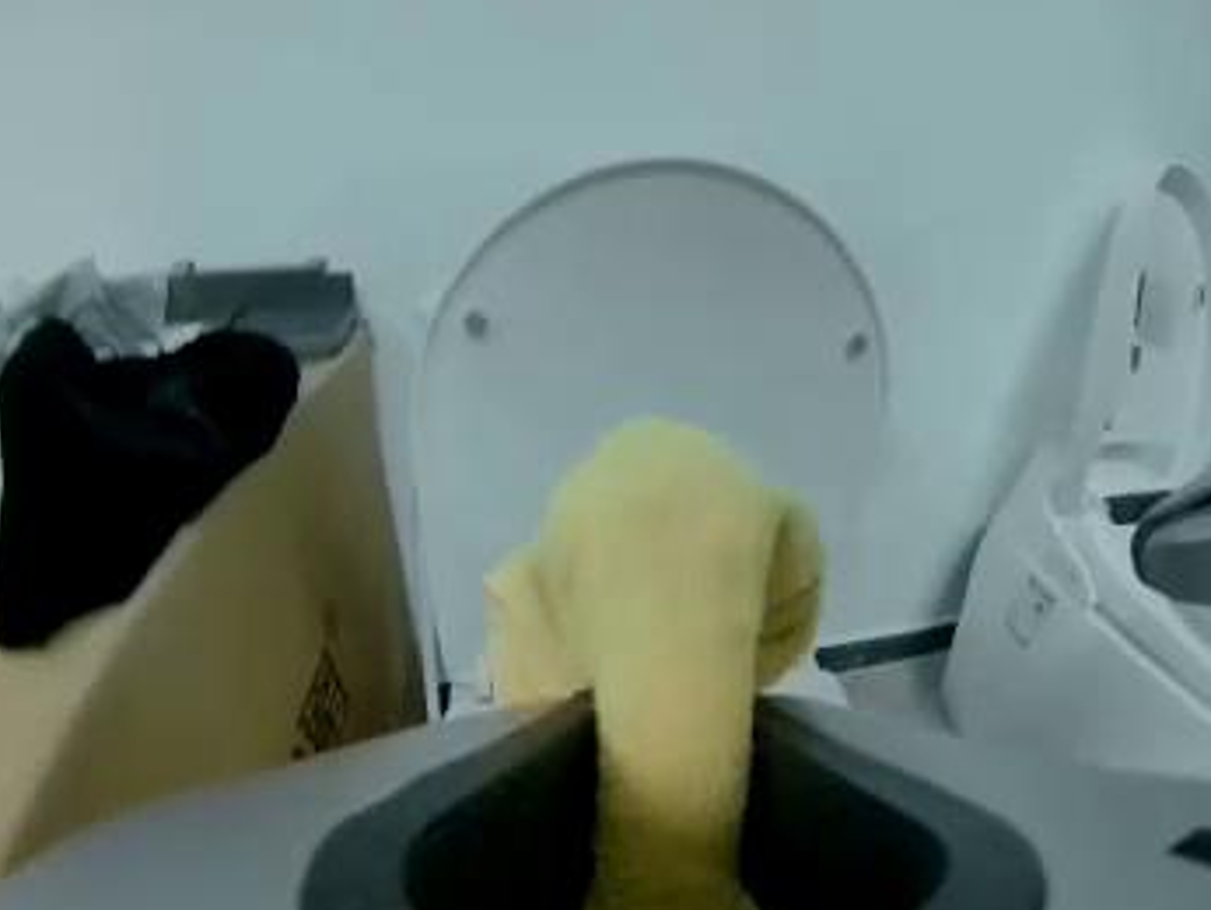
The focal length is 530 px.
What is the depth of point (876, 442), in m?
0.410
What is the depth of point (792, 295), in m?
0.355
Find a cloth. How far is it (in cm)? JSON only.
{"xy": [670, 575], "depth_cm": 10.1}
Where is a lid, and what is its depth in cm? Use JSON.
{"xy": [638, 292], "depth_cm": 33.3}
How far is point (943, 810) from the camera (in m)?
0.056
